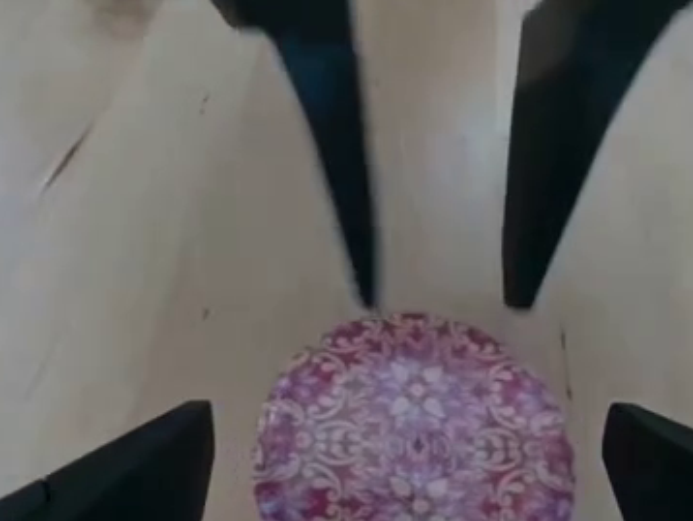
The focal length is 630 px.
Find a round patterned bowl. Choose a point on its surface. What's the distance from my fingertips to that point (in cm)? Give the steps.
Where the fingertips would meet: pixel (418, 429), depth ≈ 10.9 cm
Round patterned bowl: pixel (419, 479), depth ≈ 11.1 cm
Ahead = object depth - fingertip depth = 11.1 - 10.9 = 0.2 cm
Right of the fingertips ≈ 0.0 cm
Down from the fingertips ≈ 0.9 cm
Distance = sqrt(ahead^2 + right^2 + down^2) = sqrt(0.2^2 + 0.0^2 + 0.9^2) = 0.9 cm
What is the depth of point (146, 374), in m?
0.168
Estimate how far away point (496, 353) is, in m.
0.125
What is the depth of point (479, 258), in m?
0.196
